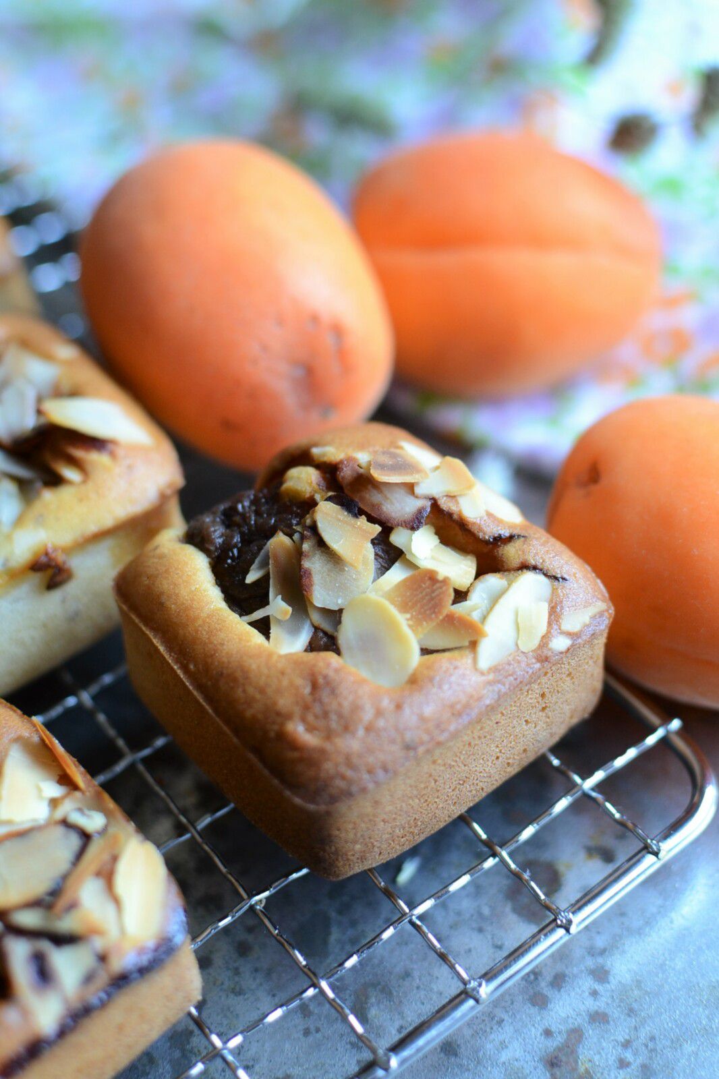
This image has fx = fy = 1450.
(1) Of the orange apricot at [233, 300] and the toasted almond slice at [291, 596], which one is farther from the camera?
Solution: the orange apricot
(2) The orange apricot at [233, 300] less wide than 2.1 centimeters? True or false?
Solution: false
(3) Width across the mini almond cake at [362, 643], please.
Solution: 6 centimeters
